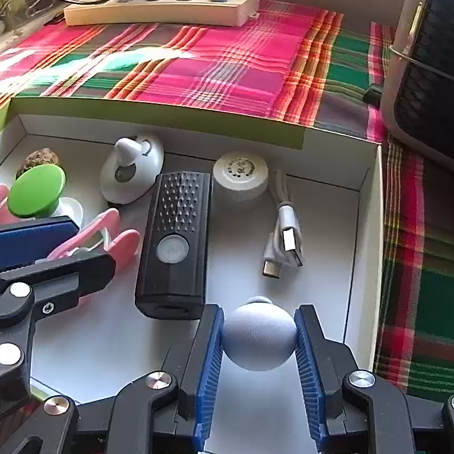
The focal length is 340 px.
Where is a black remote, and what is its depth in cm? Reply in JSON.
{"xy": [170, 286], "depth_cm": 12.1}
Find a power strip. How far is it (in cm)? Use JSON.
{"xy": [222, 7], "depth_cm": 29.8}
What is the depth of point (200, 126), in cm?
16.9
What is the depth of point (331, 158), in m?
0.165
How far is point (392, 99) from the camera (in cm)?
18.3
